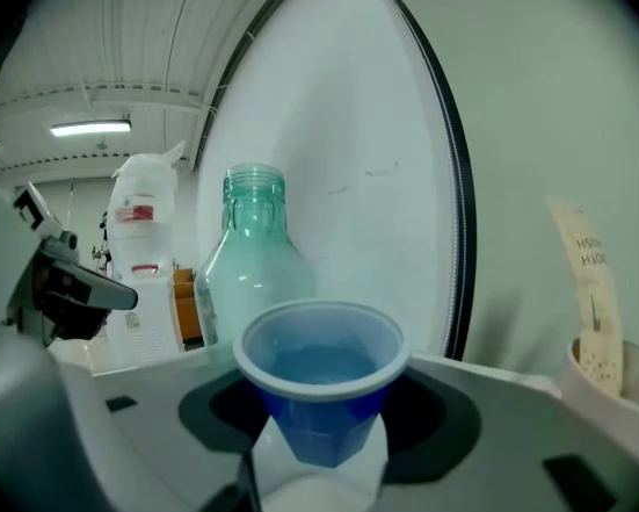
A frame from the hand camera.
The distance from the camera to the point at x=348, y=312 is 0.093 m.
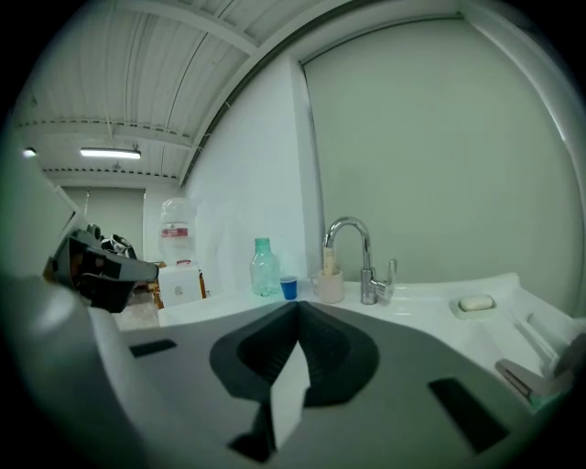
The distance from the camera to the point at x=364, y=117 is 0.528 m.
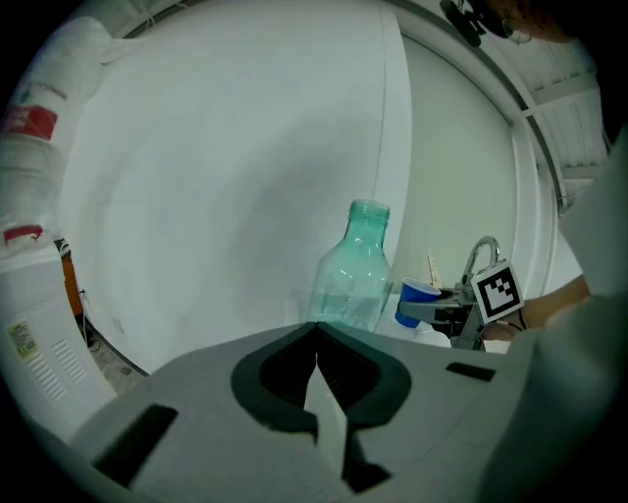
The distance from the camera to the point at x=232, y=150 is 0.291 m.
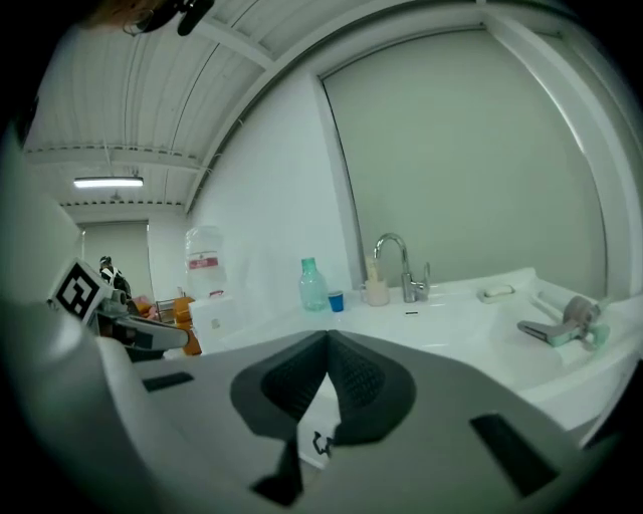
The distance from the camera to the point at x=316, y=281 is 0.653 m.
